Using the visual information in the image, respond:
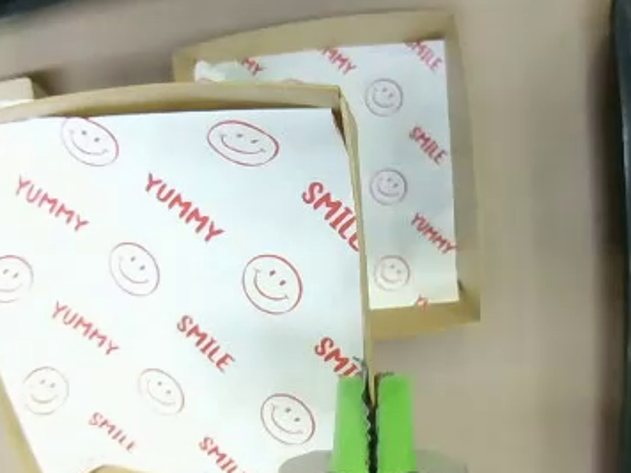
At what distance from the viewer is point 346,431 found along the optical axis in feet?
0.405

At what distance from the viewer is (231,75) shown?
0.299m

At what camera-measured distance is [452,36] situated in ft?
0.922

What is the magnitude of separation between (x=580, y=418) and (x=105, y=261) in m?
0.273

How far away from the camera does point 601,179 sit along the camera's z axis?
289 mm

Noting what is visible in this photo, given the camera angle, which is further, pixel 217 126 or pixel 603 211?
pixel 603 211

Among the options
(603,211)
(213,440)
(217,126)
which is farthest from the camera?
(603,211)

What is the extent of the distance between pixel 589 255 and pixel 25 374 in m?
0.256

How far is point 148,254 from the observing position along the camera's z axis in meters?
0.150

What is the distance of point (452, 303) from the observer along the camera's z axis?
309 millimetres

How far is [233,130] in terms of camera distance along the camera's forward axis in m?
0.139

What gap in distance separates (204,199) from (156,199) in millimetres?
12

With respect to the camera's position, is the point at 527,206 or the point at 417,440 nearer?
the point at 527,206

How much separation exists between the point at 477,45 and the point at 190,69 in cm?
13.7

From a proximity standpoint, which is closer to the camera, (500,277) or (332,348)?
(332,348)

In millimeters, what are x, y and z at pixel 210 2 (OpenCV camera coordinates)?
(-53, -114, 298)

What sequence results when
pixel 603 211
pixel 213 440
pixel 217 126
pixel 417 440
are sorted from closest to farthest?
pixel 217 126, pixel 213 440, pixel 603 211, pixel 417 440

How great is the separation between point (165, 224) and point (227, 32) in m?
0.182

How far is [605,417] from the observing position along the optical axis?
1.041 ft

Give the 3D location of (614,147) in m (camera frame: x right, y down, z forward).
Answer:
(0.142, -0.043, 0.284)

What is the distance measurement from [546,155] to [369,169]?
3.36 inches

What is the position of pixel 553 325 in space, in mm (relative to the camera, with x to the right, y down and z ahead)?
(121, 45, 310)

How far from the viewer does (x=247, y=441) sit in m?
0.167
